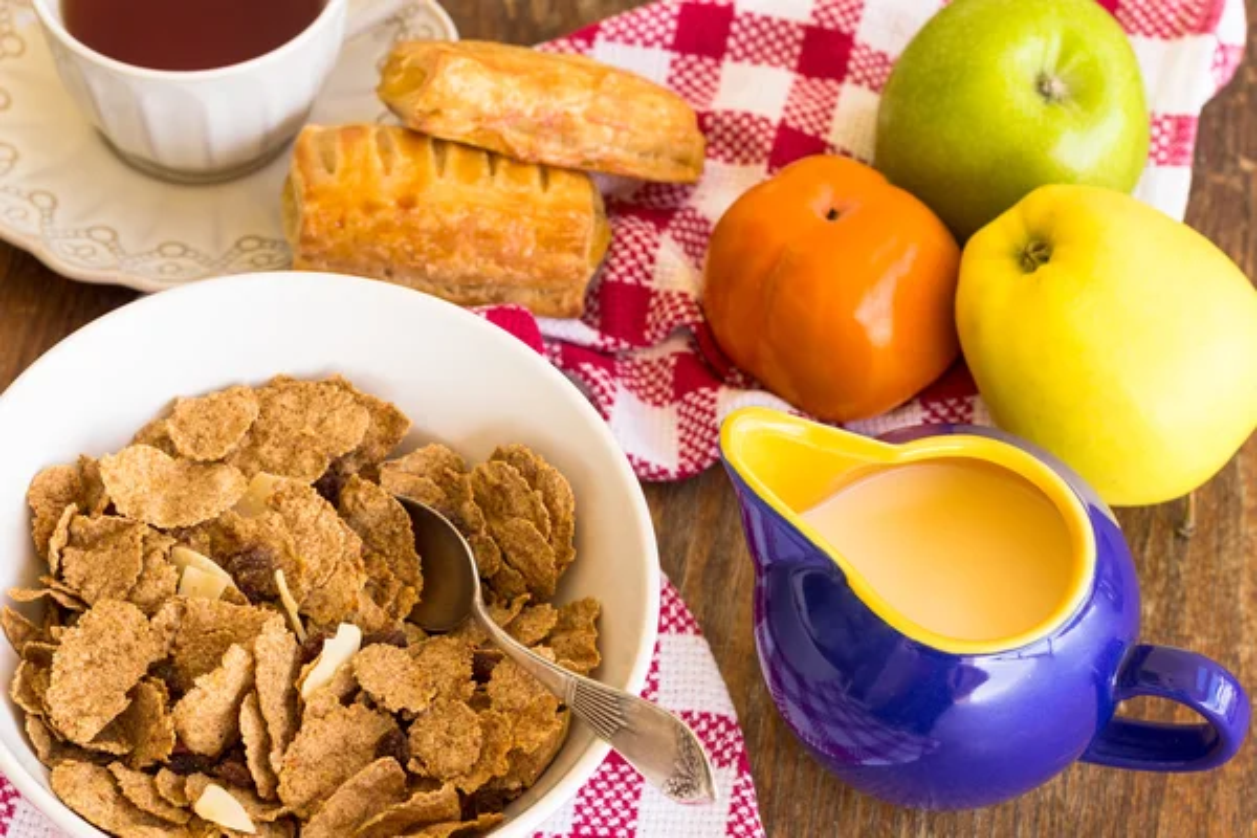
The estimate for the length of the bran flake cereal near (168, 487) is 3.4 cm.
Based on the photo, the length of the blue ceramic pitcher near (943, 681) is estimated at 12.5 cm.
A gripper closing on the orange persimmon near (834, 290) needs an opening of about 7.2 cm.
In reality, the yellow apple near (1111, 338) is 7.2 cm wide.
Along the camera's viewing axis, the orange persimmon near (834, 290) is 64.8 cm out.
Measured across, the blue ceramic pitcher near (943, 681) comes to 8.9 cm.
